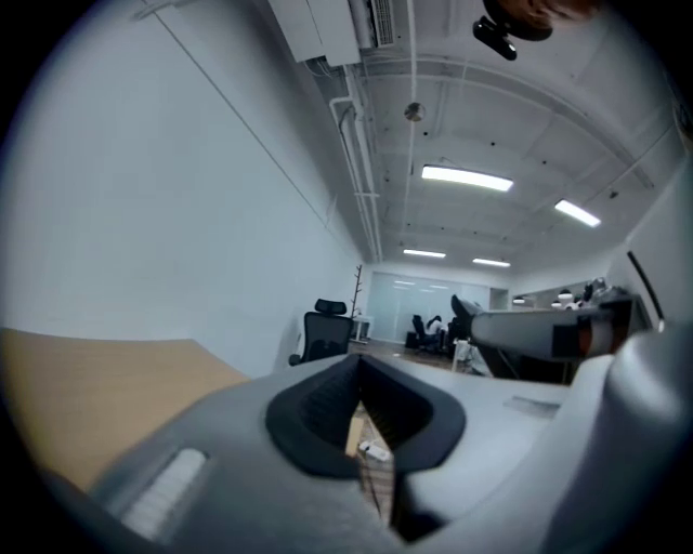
Relative to the camera, the point at 212,206 sits at a depth of 70 centimeters.
Relative to the camera, the point at 406,315 sits at a depth of 410 centimeters.
Relative to the camera, the point at 335,316 sits at a depth of 162 centimeters.
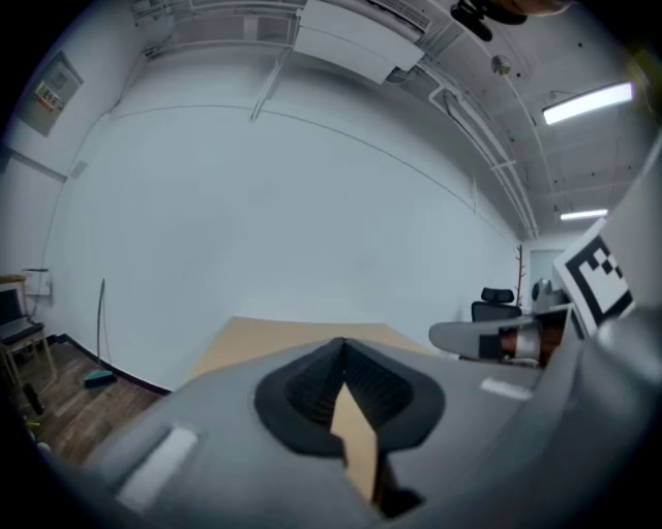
Relative to the camera, the point at 311,313 sits at a depth of 88 centimeters.
Relative to the camera, the point at 467,188 sits at a depth of 153 centimeters.
Relative to the camera, the point at 433,195 sits at a depth of 127 centimeters.
